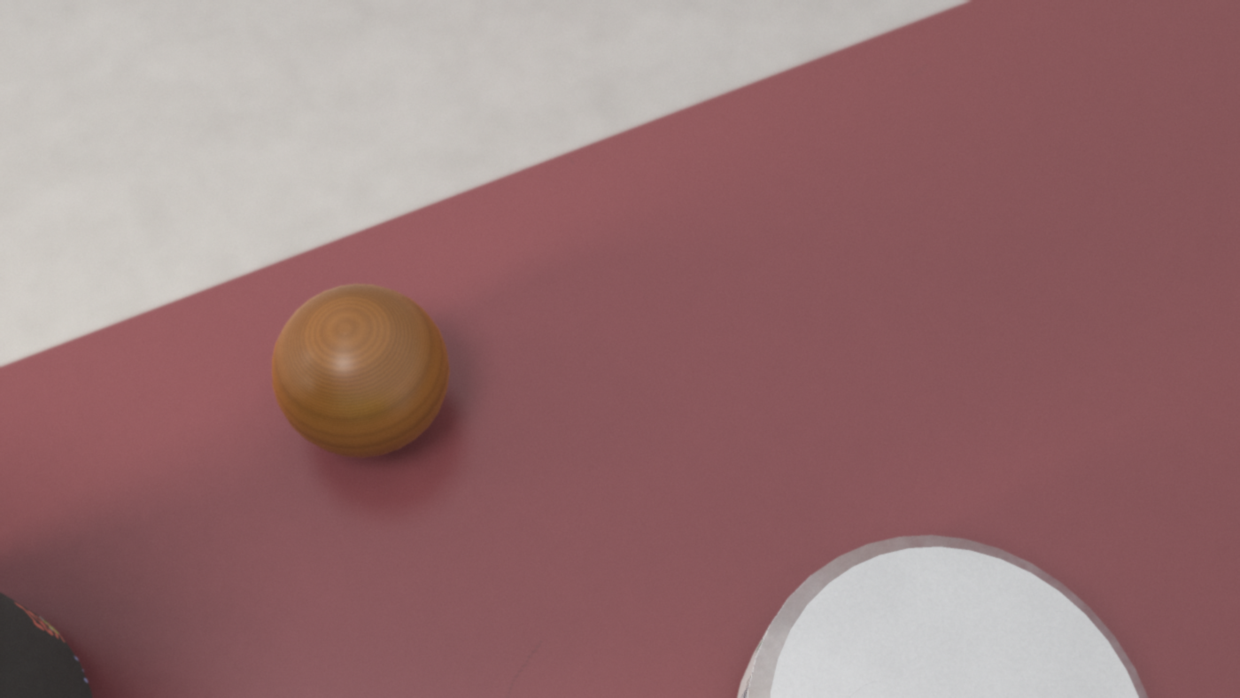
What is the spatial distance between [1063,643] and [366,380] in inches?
6.34

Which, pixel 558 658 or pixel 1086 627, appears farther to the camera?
pixel 558 658

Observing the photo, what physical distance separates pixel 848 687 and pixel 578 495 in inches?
3.37

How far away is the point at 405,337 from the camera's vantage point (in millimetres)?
259

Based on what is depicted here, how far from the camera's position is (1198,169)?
338 millimetres

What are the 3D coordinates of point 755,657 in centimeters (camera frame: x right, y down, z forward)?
(2.9, 6.5, 23.4)

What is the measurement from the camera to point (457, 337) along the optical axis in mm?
303

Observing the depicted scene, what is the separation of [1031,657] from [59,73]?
1296mm

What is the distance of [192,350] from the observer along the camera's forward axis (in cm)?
29.9

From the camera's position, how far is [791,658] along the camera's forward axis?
0.753 feet

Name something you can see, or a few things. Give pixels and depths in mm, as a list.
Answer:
- ball (360,370): 253 mm

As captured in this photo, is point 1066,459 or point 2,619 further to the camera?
point 1066,459

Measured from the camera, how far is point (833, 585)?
0.237m

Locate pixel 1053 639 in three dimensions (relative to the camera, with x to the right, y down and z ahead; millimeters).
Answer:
(91, 61, 233)

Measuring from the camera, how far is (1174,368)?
305 mm

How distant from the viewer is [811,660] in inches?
9.04

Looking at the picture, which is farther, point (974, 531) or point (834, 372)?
point (834, 372)

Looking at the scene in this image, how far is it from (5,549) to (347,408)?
0.096 meters
